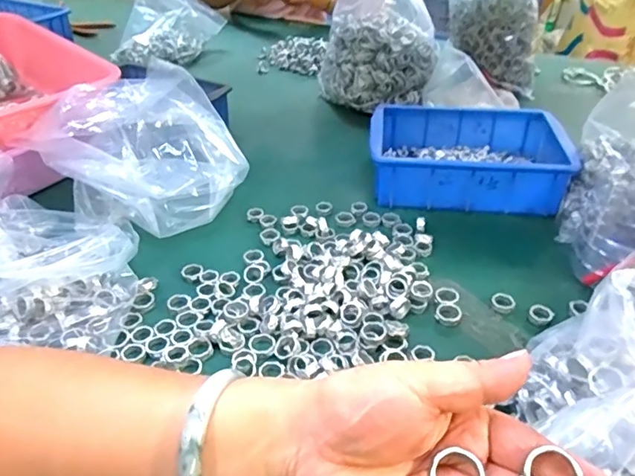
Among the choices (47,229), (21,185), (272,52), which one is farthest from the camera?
(272,52)

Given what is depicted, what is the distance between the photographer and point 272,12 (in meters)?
1.336

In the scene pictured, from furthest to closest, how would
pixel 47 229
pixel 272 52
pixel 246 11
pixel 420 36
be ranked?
pixel 246 11
pixel 272 52
pixel 420 36
pixel 47 229

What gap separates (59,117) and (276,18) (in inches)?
34.71

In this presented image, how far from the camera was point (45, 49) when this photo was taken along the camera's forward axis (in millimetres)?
788

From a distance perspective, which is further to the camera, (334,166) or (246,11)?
(246,11)

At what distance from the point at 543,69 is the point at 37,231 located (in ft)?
3.103

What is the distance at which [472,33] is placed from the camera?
942 millimetres

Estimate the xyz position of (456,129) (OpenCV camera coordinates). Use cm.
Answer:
(20.1, -15.7, 76.5)

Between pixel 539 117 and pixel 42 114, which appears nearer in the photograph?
pixel 42 114

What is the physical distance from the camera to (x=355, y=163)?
752 millimetres

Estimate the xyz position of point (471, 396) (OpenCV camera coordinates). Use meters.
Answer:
(0.065, 0.067, 0.223)

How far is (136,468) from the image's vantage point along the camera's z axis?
0.236 meters

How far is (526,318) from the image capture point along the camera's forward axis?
501 mm

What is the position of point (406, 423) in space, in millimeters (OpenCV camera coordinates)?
(36, 75, 214)

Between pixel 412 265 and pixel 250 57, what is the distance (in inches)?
29.98

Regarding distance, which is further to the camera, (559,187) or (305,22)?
(305,22)

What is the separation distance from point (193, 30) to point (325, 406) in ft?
3.486

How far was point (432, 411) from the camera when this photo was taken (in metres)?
0.220

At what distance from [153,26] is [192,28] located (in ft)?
0.259

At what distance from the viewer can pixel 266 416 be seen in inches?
9.14

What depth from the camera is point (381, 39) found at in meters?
0.812
